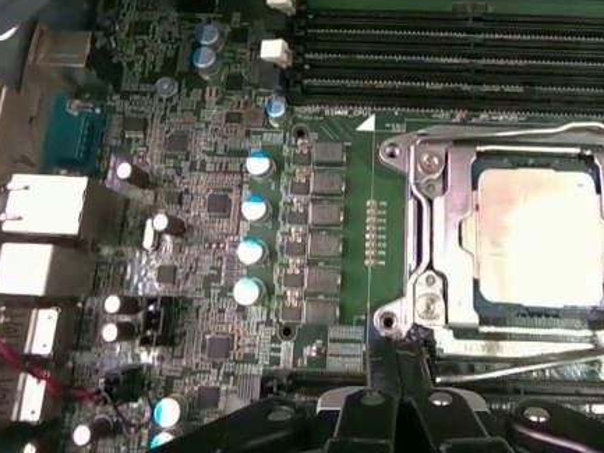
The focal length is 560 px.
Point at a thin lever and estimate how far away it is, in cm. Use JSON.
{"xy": [530, 365], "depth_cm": 17.3}
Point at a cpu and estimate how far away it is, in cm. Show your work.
Pixel: (540, 232)
Edge pixels: (537, 167), (537, 307)
Span in pixels = 307 - 167 = 140 px
Real span ≈ 4.5 cm
Depth = focal length × real span / span in pixels = 560 × 4.5 / 140 = 18.0 cm
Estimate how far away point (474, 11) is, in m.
0.206
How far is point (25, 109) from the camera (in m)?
0.172
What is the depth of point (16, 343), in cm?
16.2
